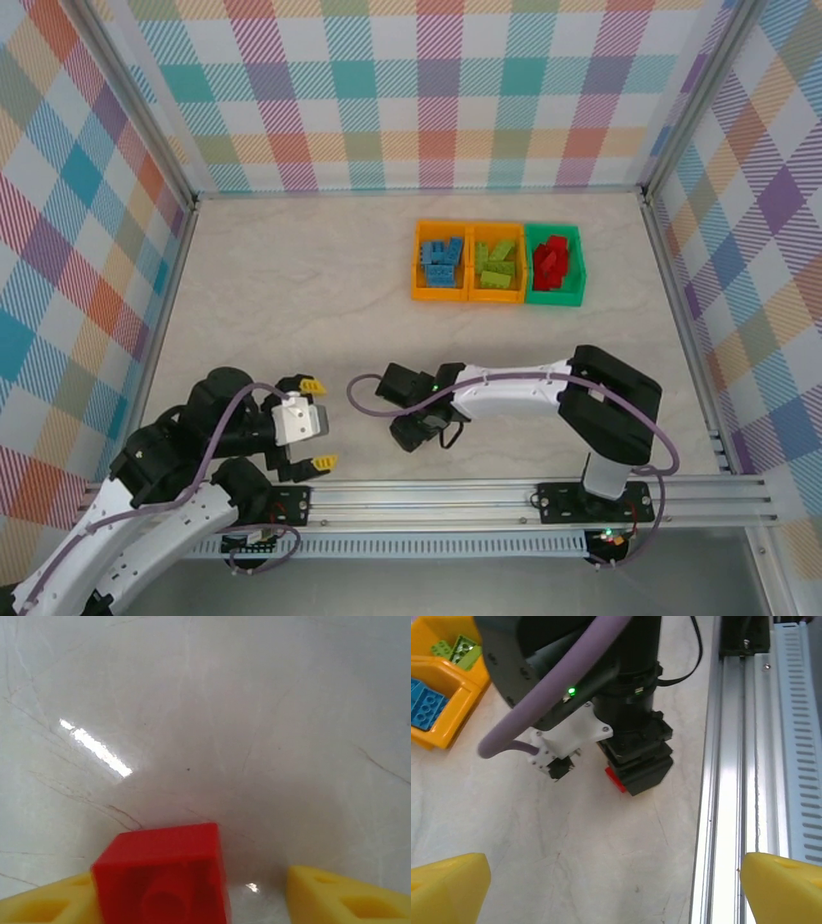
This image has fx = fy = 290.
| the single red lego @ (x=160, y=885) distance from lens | 3 inches. |
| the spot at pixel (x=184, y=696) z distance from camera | 3 inches. |
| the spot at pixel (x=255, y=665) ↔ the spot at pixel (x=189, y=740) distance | 1 inch. |
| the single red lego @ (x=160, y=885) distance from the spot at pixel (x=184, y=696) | 2 inches. |
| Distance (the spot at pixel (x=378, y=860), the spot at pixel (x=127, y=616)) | 4 inches. |
